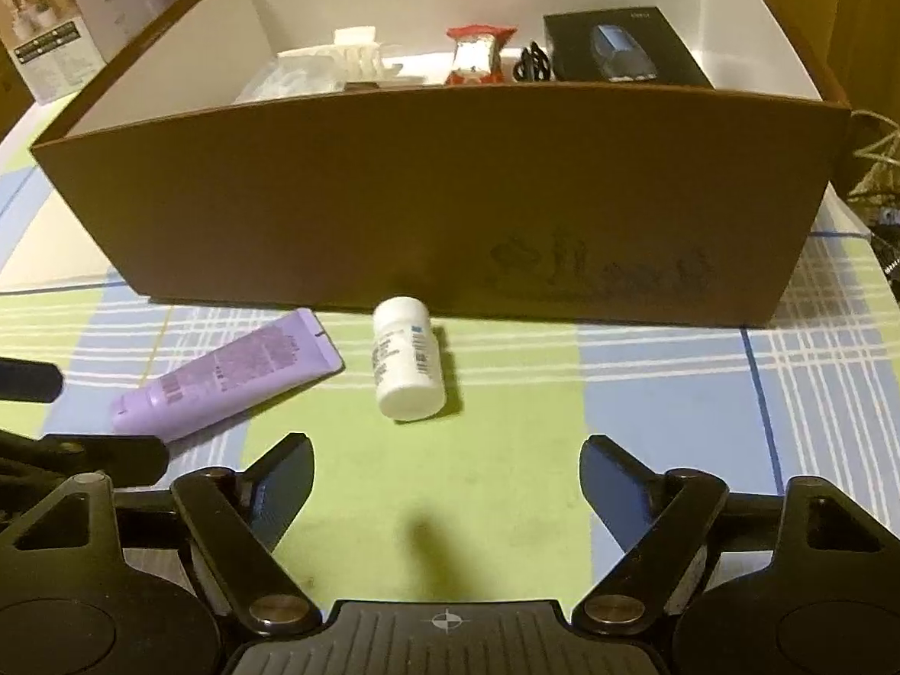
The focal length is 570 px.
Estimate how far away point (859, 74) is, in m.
0.61
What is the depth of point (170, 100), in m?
0.31
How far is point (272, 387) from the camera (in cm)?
24.3
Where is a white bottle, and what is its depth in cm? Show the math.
Pixel: (407, 366)
Endpoints: (396, 297), (414, 420)
Span in pixels = sqrt((414 - 396)**2 + (420 - 297)**2) = 124 px
True span ~ 5.2 cm
Distance = focal length * true span / span in pixels = 570 * 5.2 / 124 = 23.9 cm
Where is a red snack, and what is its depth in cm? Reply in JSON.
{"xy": [479, 43], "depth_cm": 34.8}
